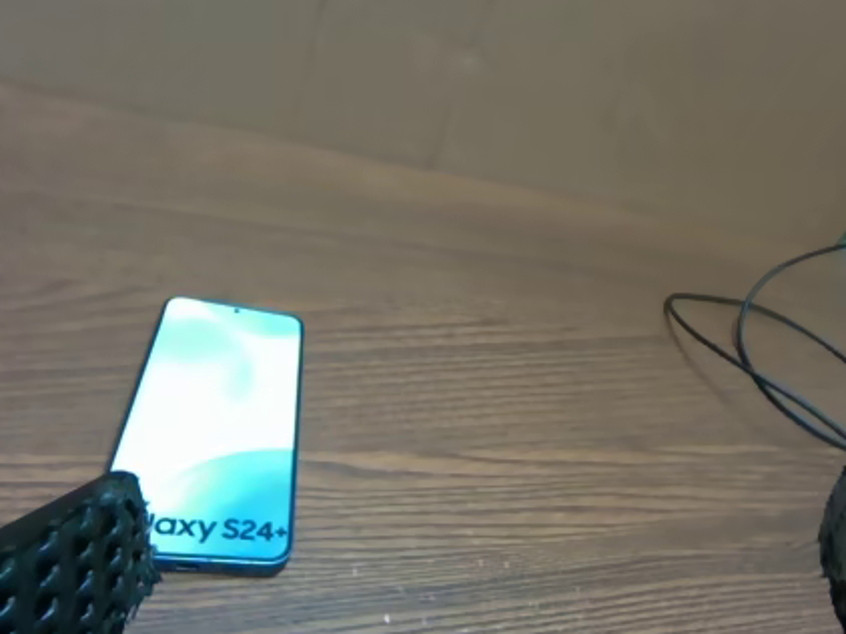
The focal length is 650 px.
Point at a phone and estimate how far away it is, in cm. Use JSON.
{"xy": [209, 436], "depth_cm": 28.5}
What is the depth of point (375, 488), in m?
0.305
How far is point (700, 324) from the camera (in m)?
0.580
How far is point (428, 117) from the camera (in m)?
0.637
